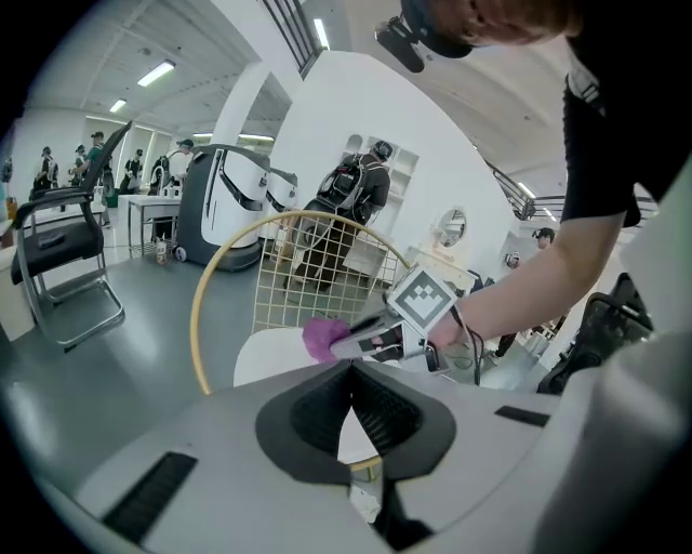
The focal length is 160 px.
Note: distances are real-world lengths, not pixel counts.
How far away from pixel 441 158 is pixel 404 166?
591 mm

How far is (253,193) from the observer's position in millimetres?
1199

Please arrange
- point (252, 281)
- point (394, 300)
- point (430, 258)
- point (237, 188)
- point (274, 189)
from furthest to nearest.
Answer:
1. point (430, 258)
2. point (274, 189)
3. point (252, 281)
4. point (237, 188)
5. point (394, 300)

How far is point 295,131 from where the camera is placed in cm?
189.1

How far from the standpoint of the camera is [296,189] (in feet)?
6.544

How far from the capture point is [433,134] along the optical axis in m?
1.749

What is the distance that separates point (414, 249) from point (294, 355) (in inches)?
82.97

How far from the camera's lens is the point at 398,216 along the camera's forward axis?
2121 millimetres

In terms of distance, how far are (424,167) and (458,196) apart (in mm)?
670

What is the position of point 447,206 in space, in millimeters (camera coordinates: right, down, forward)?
(1409, -1048, 2048)

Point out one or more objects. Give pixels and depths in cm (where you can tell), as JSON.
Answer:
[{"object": "cloth", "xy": [321, 335], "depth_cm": 25.9}, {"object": "white machine", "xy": [222, 206], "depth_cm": 105.6}, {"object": "black chair", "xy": [61, 261]}, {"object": "seat", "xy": [266, 356], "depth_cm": 26.9}]

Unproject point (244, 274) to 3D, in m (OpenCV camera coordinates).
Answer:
(-1.018, -0.041, 1.435)

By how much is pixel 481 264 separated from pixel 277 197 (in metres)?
3.231

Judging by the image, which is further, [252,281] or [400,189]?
[400,189]

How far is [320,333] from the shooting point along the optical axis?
26.3 centimetres

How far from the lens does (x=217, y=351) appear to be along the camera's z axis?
73.2 cm

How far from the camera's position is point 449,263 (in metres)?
1.973

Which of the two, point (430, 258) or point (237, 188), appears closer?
point (237, 188)
